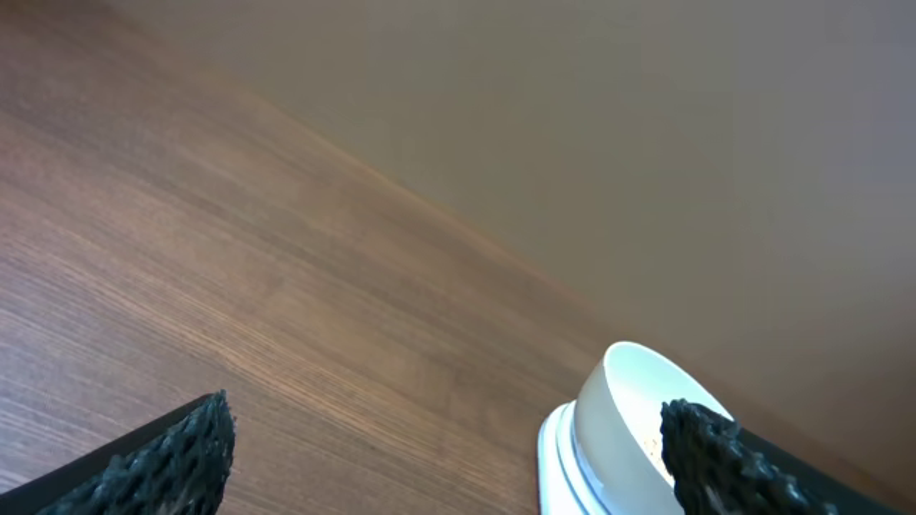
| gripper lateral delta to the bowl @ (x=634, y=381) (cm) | right by 15.0 |
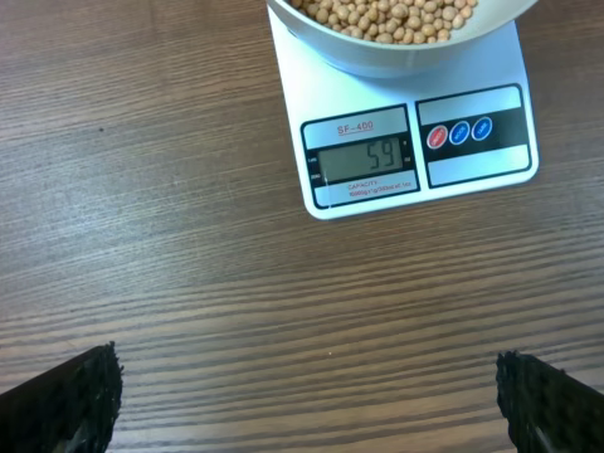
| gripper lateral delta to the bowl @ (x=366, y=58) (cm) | right by 2.3 |
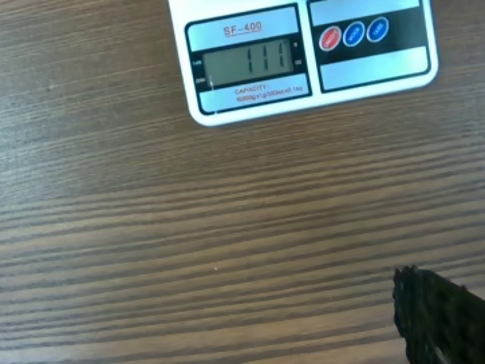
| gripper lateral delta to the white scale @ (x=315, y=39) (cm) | right by 6.5 |
